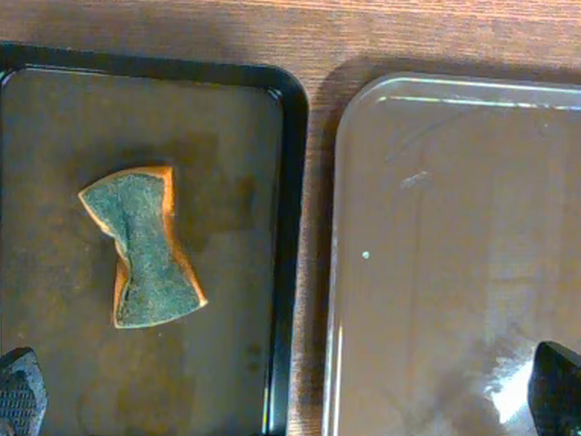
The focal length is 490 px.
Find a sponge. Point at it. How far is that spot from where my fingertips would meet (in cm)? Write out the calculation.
Where the fingertips would meet: at (284, 373), depth ≈ 9.5 cm
Sponge: at (128, 199), depth ≈ 28.2 cm
Forward = object depth - fingertip depth = 28.2 - 9.5 = 18.7 cm
Right of the fingertips ≈ -9.1 cm
Down from the fingertips ≈ -3.3 cm
Total distance = √(forward² + right² + down²) = √(18.7² + (-9.1)² + (-3.3)²) = 21.1 cm
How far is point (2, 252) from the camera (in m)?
0.301
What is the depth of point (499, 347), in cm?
37.4
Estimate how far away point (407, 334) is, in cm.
35.9
